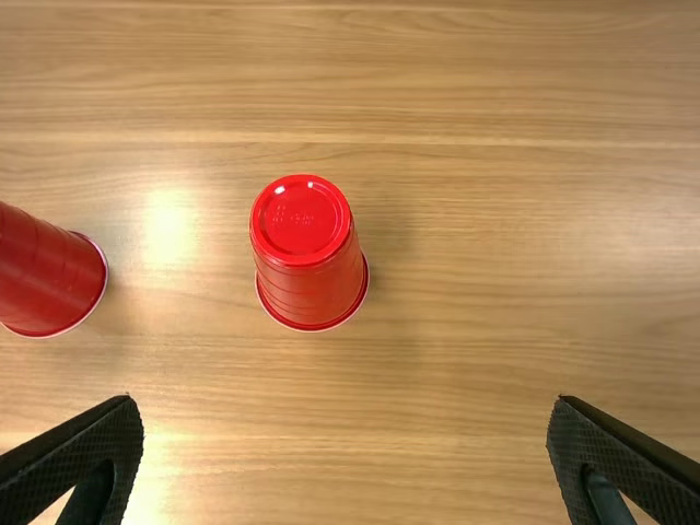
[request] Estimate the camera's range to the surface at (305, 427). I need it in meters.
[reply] 0.325 meters
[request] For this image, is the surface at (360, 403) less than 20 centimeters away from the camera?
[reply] no
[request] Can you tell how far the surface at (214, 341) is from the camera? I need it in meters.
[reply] 0.347 meters
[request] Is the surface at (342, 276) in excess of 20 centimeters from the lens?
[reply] yes
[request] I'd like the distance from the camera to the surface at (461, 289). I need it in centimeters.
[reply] 36.3 centimeters
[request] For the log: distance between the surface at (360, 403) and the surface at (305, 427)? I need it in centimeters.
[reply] 4.6 centimeters
